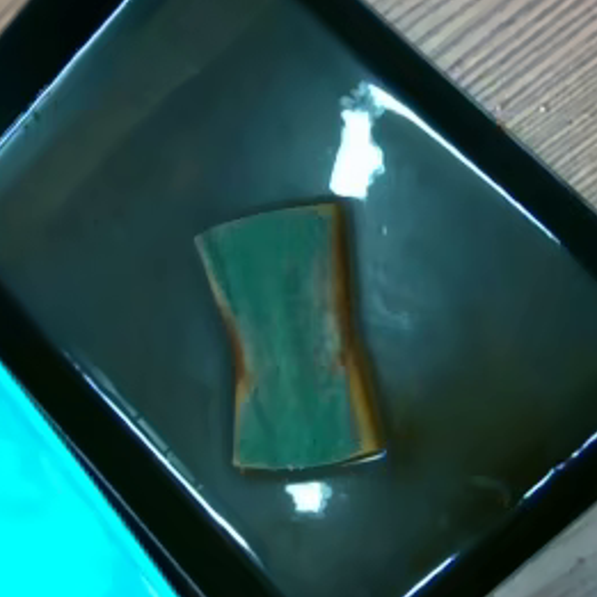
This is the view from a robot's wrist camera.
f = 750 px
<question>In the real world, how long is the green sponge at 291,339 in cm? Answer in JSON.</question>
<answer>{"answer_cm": 9.6}</answer>
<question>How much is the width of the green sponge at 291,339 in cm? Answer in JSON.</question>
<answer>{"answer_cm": 4.8}</answer>
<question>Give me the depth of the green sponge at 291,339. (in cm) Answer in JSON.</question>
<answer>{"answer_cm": 27.6}</answer>
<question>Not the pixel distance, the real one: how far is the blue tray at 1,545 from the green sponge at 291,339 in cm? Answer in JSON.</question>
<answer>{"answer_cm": 16.4}</answer>
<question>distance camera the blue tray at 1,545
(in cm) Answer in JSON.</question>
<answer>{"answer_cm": 32.6}</answer>
